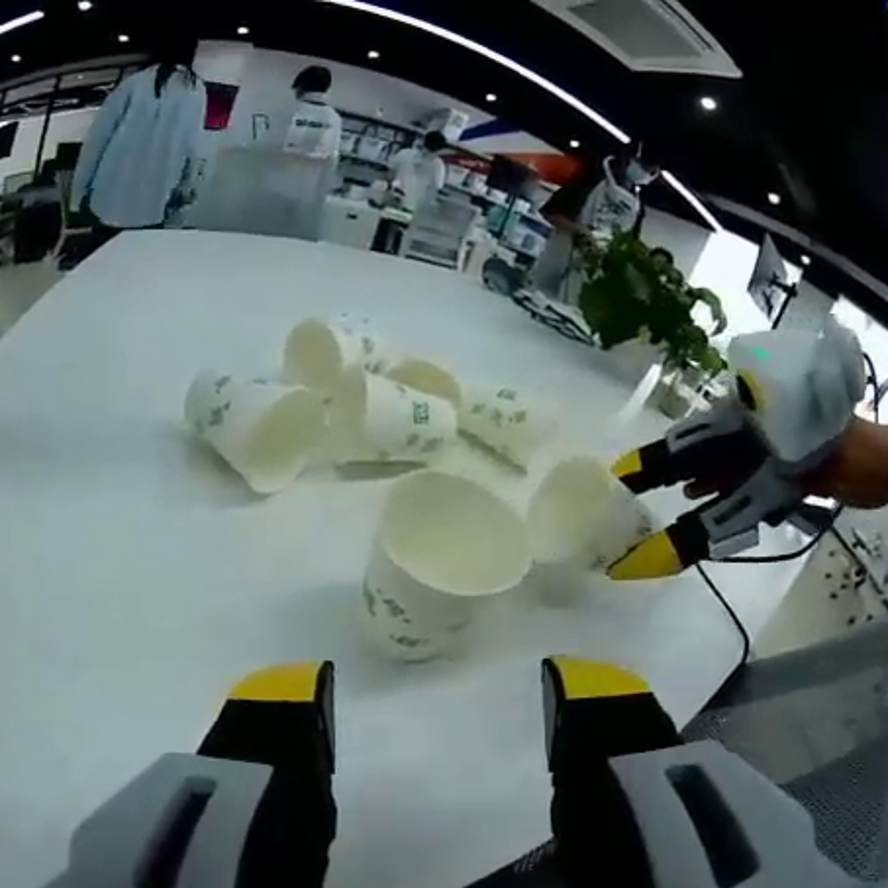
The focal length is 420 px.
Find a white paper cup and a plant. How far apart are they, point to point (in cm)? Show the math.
White paper cup: pixel (383, 420), depth ≈ 28.2 cm
Plant: pixel (636, 298), depth ≈ 68.0 cm
Gap across the image ≈ 51.3 cm
Depth gap = 68.0 - 28.2 = 39.8 cm
Straight-line distance = √(gap across the image² + depth gap²) = √(51.3² + 39.8²) = 64.9 cm
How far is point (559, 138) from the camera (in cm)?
425.6
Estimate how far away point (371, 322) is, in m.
0.578
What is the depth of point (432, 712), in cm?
18.8
